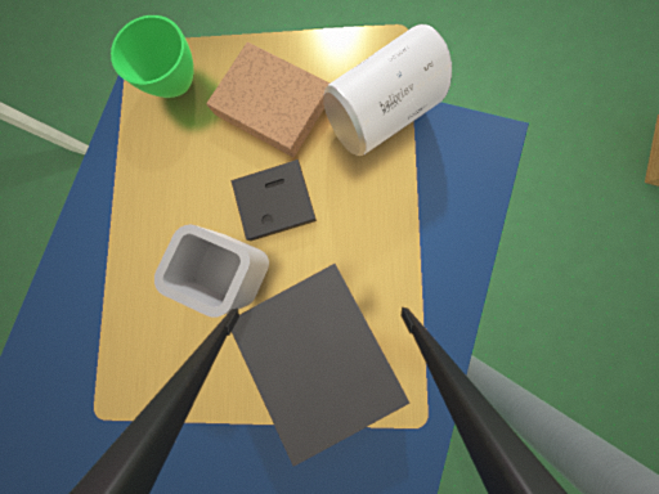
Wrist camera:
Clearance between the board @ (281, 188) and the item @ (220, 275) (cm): 0.5cm
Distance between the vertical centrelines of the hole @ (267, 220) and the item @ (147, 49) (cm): 22.8cm
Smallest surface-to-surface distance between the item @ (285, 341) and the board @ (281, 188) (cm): 5.4cm
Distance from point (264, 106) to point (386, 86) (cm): 14.1cm
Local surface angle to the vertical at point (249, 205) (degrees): 90 degrees
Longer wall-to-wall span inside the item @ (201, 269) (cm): 6.3cm
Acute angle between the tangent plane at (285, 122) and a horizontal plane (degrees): 0 degrees
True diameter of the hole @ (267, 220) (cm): 1.3cm
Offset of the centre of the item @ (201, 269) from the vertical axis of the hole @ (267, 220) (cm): 7.2cm
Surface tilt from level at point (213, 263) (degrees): 0 degrees
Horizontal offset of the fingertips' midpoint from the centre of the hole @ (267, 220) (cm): 10.8cm
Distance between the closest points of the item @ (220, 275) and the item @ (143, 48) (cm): 16.9cm
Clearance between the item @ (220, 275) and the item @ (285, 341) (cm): 0.6cm
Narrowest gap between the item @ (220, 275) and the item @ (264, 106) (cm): 11.7cm
